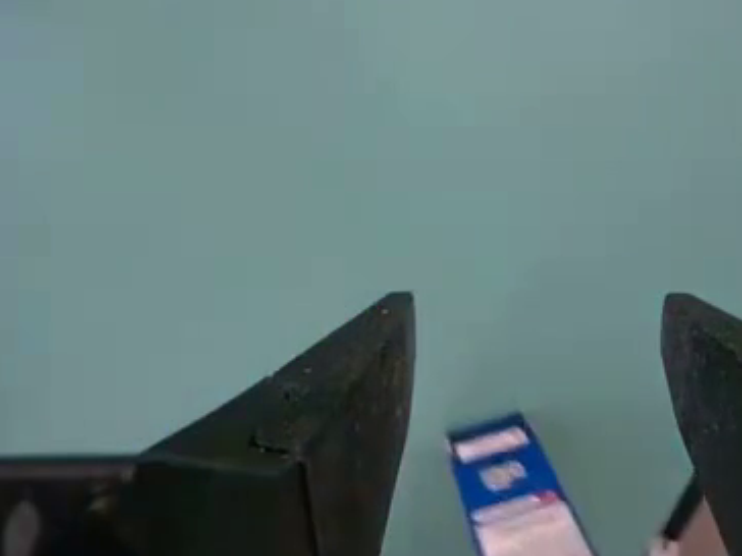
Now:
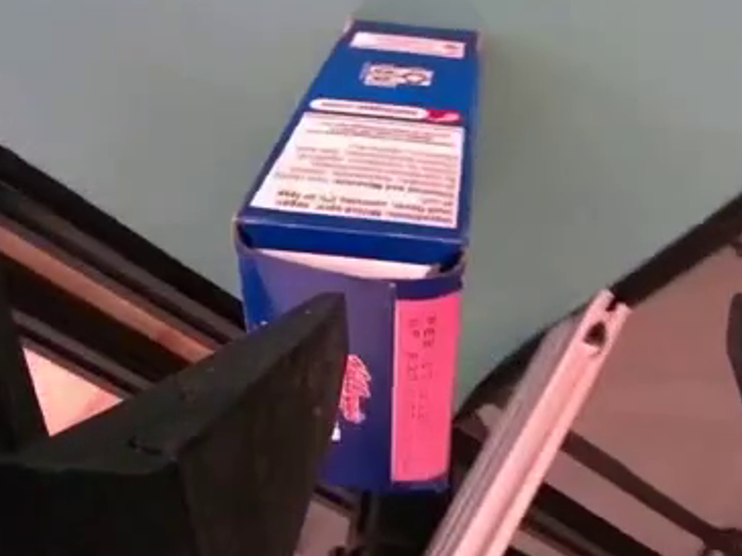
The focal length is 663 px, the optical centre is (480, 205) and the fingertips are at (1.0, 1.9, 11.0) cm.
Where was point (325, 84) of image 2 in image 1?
[470, 499]
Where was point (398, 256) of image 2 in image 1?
out of view
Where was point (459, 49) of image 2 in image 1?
[521, 433]
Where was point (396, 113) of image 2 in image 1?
[523, 505]
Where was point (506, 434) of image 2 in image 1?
out of view
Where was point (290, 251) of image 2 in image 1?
out of view
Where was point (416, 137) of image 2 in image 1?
[545, 519]
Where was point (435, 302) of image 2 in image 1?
out of view
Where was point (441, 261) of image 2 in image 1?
out of view
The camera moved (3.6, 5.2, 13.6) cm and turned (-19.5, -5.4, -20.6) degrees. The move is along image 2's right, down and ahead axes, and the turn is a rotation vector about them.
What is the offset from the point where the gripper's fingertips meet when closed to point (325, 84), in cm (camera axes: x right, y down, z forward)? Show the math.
Same point in image 1: (470, 499)
Lens distortion: small
With the camera's turn undone = (470, 499) rotated by (19.5, 5.4, 20.6) degrees = (474, 251)
Shift in y = 251 − 84 = 167 px
Pixels from centre = 251 − 205 = 46 px
Depth = (focal length × move down − pixels from centre × move ahead) / shift = (663 × 5.2 − 46 × 13.6) / 167 = (3447.6 − 625.6) / 167 = 2822 / 167 = 16.9 cm
Right of the camera = (x − centre x) × depth / focal length = (325 − 480) × 16.9 / 663 = -4.0 cm
Down from the camera = (y − centre y) × depth / focal length = (84 − 205) × 16.9 / 663 = -3.1 cm
From the fingertips = (right, down, depth) − fingertips = (-4.0, -3.1, 16.9) − (1.0, 1.9, 11.0) = (-5.0, -5.0, 5.9) cm
Between the fingers? no
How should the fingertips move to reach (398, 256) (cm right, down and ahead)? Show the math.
Same point in image 1: out of view, so can't triangulate
Estimated depth ≈ 11.4 cm
Right of the camera = (x − centre x) × depth / focal length = (398 − 480) × 11.4 / 663 = -1.4 cm
Down from the camera = (y − centre y) × depth / focal length = (256 − 205) × 11.4 / 663 = 0.9 cm
From the fingertips = (right, down, depth) − fingertips = (-1.4, 0.9, 11.4) − (1.0, 1.9, 11.0) = (-2.4, -1.0, 0.4) cm
Between the fingers? maybe
